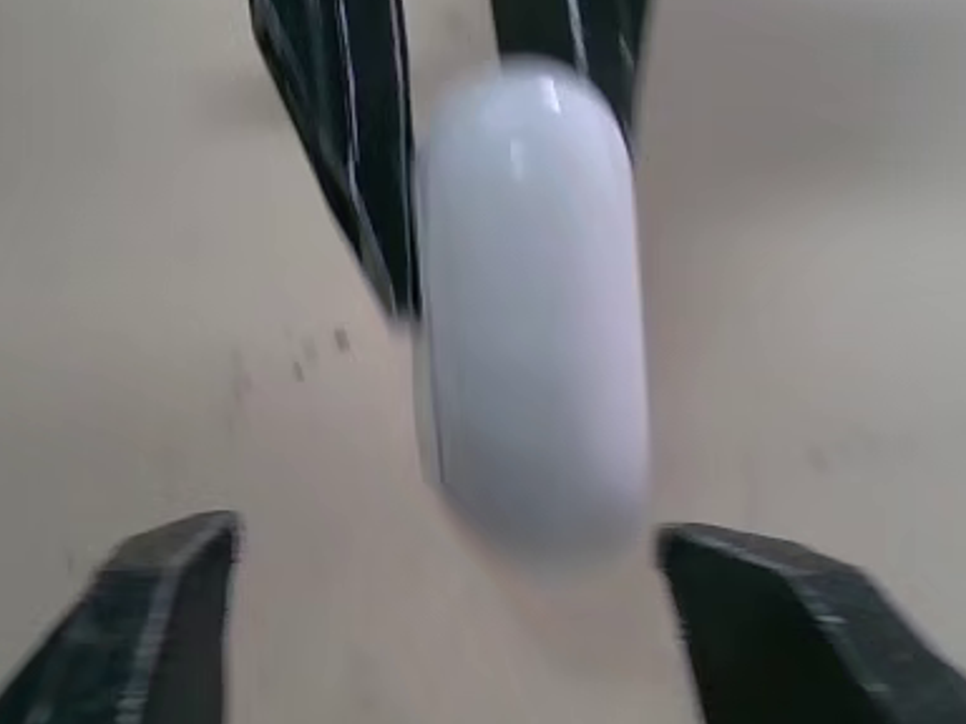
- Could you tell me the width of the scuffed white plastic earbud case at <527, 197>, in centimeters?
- around 2.0 centimeters
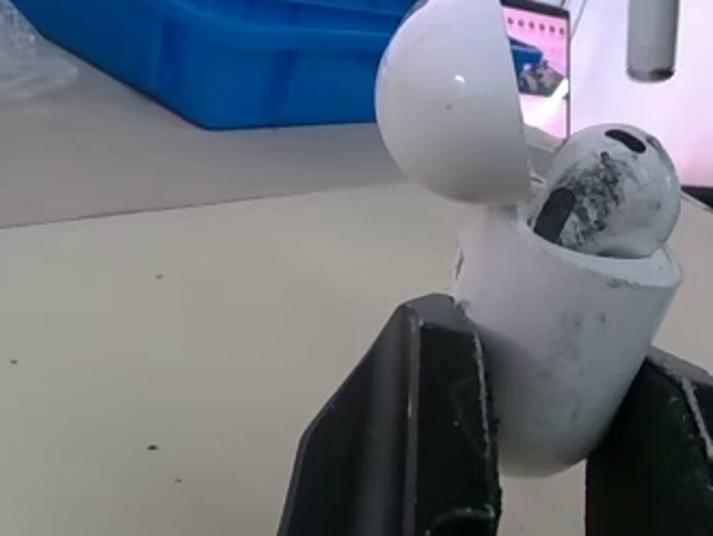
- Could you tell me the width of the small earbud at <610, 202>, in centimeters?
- around 1.2 centimeters
